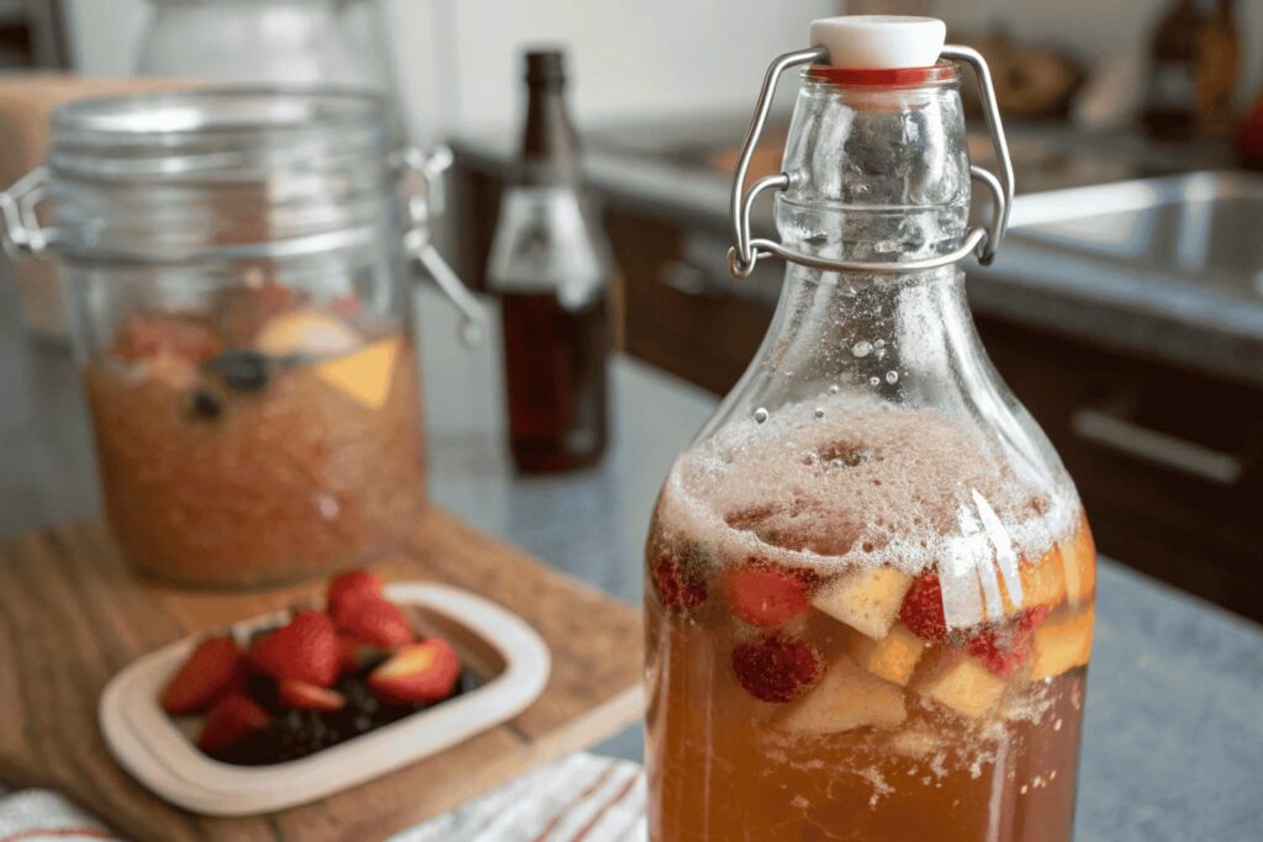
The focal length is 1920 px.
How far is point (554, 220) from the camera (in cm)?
82.7
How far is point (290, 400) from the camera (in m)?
0.693
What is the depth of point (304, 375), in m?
0.693
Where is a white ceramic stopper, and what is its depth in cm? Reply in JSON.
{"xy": [880, 41], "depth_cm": 43.8}
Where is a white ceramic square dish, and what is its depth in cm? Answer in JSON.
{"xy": [341, 760], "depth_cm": 58.2}
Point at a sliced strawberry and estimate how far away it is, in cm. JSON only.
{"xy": [165, 338], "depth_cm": 69.1}
